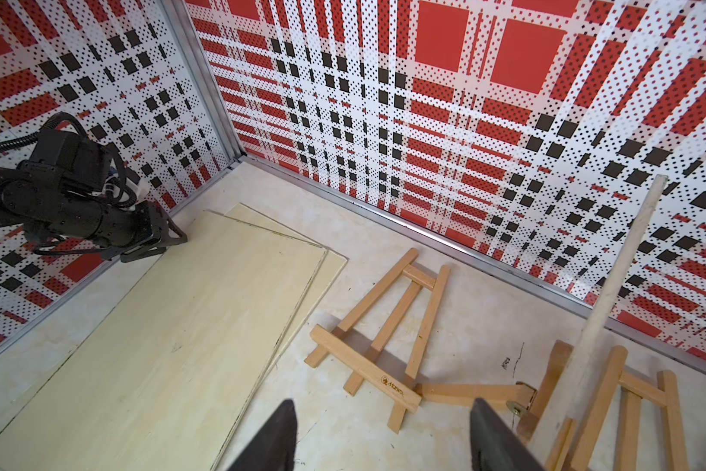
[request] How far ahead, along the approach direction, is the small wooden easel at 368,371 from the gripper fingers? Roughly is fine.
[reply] About 25 cm
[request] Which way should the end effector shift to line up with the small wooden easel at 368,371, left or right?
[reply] Left
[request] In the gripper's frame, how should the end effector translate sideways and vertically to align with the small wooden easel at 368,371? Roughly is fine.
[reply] Left 2 cm, down 25 cm
